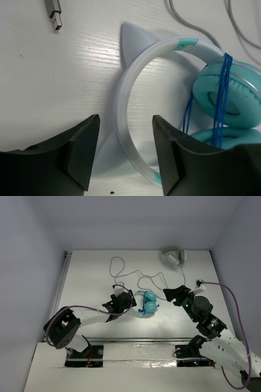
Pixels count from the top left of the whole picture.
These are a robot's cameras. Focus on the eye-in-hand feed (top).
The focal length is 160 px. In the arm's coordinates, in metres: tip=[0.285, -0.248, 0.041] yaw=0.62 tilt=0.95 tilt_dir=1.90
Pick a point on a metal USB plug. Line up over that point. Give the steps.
Metal USB plug: at (55, 13)
Where the gripper would land: (123, 117)
Error right in the picture ≈ -0.061 m
Error up in the picture ≈ 0.095 m
Picture right, in the arm's axes = (cos(yaw), sin(yaw)) = (cos(0.62), sin(0.62)) = (0.814, 0.581)
Picture up, in the arm's axes = (-sin(yaw), cos(yaw)) = (-0.581, 0.814)
Move = error right × picture right + error up × picture up = -0.061 × (0.814, 0.581) + 0.095 × (-0.581, 0.814) = (-0.105, 0.042) m
Goal = tip + move = (0.285, -0.248) + (-0.105, 0.042) = (0.180, -0.206) m
Length of the move = √((-0.105)² + 0.042²) = 0.113 m
Lined up already (within 0.02 m)? 0.113 ≥ 0.02, so no
